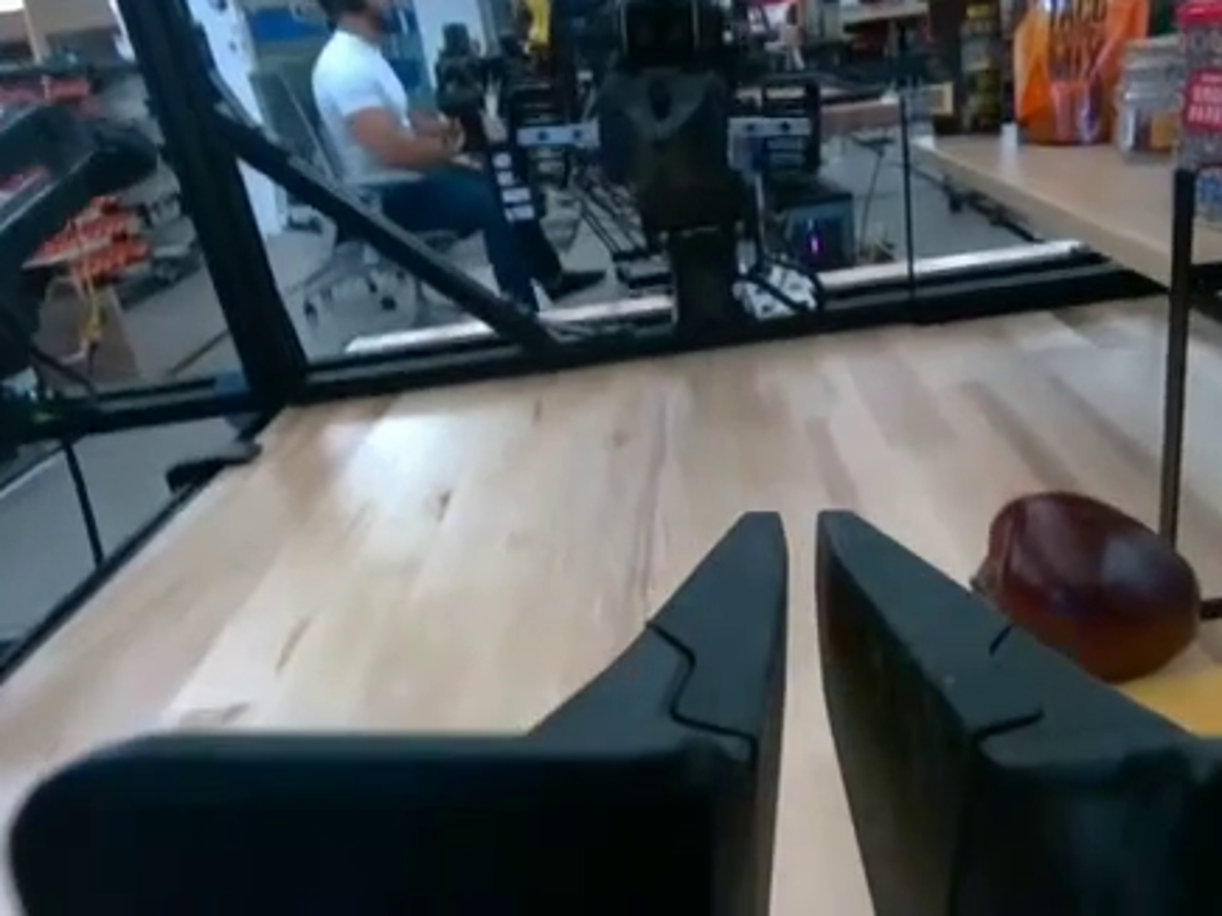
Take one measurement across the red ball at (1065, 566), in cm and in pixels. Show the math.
Real size ≈ 7.6 cm
Edges: (992, 520), (1187, 643)
Apparent size = √((1187 − 992)² + (643 − 520)²) = 231 px
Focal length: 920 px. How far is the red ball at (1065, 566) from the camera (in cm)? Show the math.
Depth = focal length × real size ÷ apparent size = 920 × 7.6 ÷ 231 = 30.3 cm
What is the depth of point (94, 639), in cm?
43.4
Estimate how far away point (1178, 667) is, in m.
0.32
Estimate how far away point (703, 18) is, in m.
0.52
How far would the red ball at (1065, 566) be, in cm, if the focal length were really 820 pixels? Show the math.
Depth = focal length × real size ÷ apparent size = 820 × 7.6 ÷ 231 = 27.0 cm
